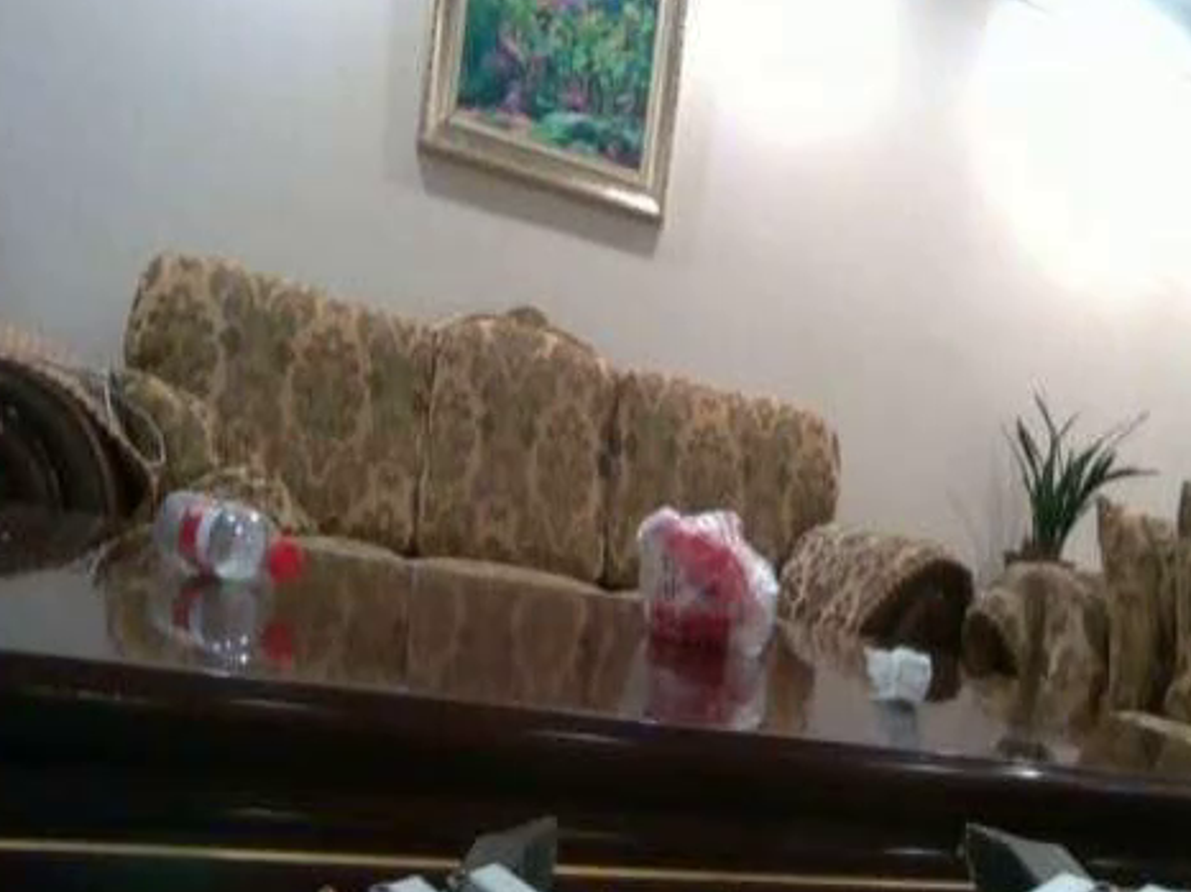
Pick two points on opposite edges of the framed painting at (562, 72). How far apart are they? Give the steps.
Real size ≈ 78.4 cm
Edges: (430, 58), (674, 84)
Size in pixels = sqrt((674 - 430)^2 + (84 - 58)^2) = 245 px
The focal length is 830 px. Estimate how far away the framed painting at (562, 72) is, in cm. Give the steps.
Depth = focal length * real size / size in pixels = 830 * 78.4 / 245 = 265.6 cm
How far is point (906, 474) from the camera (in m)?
3.220
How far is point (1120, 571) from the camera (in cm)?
189.2
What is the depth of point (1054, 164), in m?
3.345
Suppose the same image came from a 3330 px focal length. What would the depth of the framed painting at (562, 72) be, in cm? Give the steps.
Depth = focal length * real size / size in pixels = 3330 * 78.4 / 245 = 1065.6 cm
